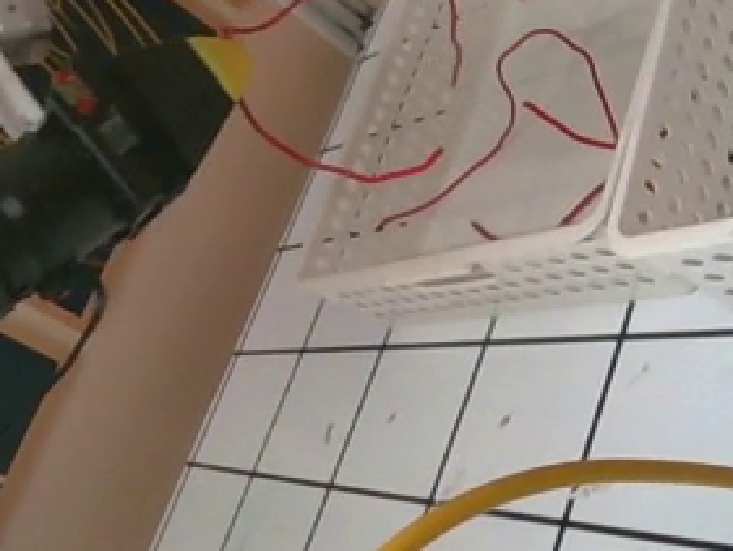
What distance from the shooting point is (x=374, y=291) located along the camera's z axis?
0.630 meters

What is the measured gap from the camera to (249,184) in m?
0.976

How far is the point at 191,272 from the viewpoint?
36.62 inches

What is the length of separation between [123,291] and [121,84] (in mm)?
494

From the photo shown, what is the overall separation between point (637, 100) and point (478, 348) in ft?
0.627

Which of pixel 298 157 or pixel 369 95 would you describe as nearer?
pixel 369 95

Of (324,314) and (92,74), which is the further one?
(324,314)

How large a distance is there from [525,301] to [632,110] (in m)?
0.135

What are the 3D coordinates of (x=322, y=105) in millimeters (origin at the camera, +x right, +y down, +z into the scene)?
(-46, -168, 1034)

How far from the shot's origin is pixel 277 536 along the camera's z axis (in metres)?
0.679

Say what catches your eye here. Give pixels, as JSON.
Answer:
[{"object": "yellow wire", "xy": [577, 476]}]

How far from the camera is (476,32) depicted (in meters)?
0.776

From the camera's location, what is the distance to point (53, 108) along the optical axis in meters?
0.407

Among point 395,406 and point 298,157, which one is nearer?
point 395,406

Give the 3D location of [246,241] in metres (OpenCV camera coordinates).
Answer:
(-0.114, -0.032, 0.967)

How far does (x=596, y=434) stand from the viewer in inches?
20.35

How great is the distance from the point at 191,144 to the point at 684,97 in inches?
9.00

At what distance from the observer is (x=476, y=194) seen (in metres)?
0.699
